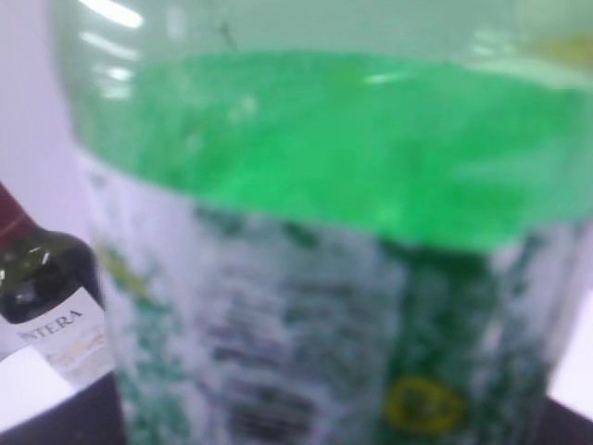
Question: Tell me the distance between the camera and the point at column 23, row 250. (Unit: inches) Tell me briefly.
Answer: I'd estimate 10 inches.

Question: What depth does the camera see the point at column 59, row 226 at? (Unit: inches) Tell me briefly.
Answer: That's 18 inches.

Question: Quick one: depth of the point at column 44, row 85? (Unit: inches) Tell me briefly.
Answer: 16 inches from the camera.

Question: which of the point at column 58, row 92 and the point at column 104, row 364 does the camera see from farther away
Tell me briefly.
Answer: The point at column 58, row 92 is more distant.

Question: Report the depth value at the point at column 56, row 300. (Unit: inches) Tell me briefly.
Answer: Looks like 10 inches.

